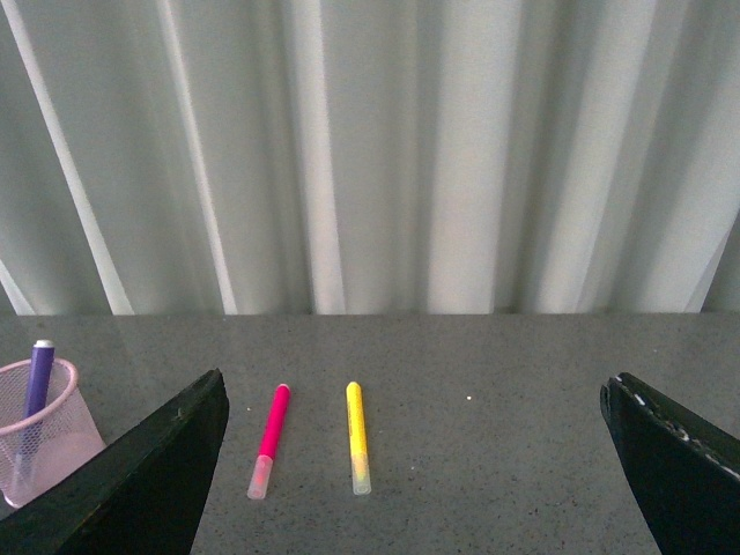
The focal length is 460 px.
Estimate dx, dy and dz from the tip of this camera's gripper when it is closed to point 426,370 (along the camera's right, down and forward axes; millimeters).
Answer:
(58, 81, 444)

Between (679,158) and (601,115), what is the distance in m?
0.143

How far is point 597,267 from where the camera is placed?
0.621 metres

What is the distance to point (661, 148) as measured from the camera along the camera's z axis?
0.574 m

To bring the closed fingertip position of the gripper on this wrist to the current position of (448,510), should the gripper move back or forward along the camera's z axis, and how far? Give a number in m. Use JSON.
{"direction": "forward", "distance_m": 0.285}

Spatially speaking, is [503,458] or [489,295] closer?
[503,458]

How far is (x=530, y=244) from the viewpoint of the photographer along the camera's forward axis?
649mm

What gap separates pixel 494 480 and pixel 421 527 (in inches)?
3.21

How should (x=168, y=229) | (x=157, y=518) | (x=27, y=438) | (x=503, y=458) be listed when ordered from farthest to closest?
1. (x=168, y=229)
2. (x=503, y=458)
3. (x=27, y=438)
4. (x=157, y=518)

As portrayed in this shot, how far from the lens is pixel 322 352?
22.90 inches

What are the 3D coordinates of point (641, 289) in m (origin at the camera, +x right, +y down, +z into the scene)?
(0.393, 0.009, 0.663)

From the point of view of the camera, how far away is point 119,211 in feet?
1.933

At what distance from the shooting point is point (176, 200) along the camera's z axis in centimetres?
62.9

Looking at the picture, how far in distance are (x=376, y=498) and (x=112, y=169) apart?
1.603ft

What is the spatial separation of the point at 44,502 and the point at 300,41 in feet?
1.657

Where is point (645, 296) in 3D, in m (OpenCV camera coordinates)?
(0.399, 0.019, 0.663)

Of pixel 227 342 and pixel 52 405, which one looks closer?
pixel 52 405

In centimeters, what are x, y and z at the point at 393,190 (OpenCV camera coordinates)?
(3.0, -12.1, 59.9)

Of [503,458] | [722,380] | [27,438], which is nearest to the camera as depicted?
[27,438]

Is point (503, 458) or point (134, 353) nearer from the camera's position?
point (503, 458)

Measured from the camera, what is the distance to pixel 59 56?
1.589 ft

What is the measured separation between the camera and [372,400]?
19.71 inches

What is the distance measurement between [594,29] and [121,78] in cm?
52.8

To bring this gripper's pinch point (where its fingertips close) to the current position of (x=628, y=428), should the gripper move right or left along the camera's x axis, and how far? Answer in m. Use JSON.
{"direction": "right", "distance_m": 0.043}

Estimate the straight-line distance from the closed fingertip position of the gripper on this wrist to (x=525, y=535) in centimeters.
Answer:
33.9

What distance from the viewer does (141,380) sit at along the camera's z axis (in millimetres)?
541

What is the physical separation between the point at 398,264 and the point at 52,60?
0.467 m
